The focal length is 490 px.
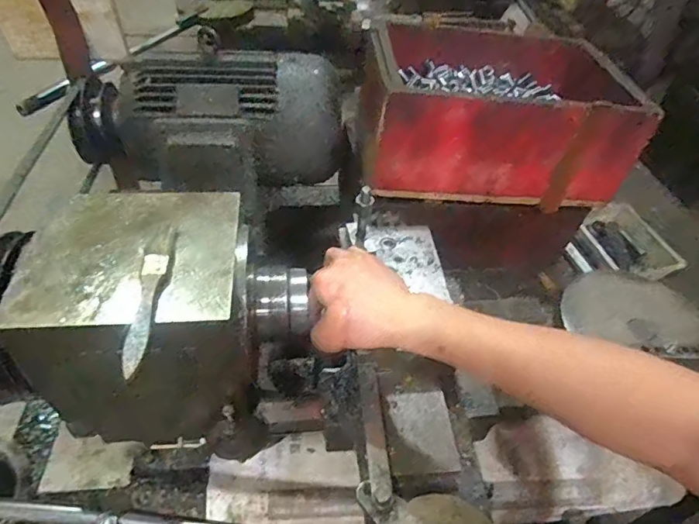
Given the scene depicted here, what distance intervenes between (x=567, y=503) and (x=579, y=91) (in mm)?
653

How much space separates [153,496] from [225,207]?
0.367 m

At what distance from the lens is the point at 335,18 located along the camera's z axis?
3.667 ft

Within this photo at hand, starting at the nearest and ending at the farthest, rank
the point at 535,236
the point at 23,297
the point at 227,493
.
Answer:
the point at 23,297, the point at 227,493, the point at 535,236

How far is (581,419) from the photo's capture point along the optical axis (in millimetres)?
339

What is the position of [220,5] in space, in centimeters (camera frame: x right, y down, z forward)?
(-33.3, -66.4, 125.9)

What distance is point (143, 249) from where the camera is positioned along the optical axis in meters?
0.409

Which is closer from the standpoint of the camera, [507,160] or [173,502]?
[173,502]

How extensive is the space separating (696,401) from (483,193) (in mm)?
425

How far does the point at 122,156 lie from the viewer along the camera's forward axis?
2.285 feet

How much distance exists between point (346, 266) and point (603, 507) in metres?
0.460

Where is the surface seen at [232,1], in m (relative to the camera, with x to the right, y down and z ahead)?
(-0.304, -0.674, 1.260)

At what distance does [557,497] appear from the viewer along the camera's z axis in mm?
591

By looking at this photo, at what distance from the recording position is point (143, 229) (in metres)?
0.426

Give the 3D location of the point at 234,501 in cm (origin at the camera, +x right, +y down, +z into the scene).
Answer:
(-13.2, 27.4, 55.7)

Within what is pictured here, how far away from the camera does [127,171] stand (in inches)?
27.56

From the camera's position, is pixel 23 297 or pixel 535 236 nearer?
pixel 23 297

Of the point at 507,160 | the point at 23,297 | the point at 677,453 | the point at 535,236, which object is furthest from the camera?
the point at 535,236

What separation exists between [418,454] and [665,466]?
20.3 cm

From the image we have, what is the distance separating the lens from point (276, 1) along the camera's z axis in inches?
49.48

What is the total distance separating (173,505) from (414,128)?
53.9cm

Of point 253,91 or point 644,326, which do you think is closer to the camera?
point 644,326

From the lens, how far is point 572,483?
595 mm
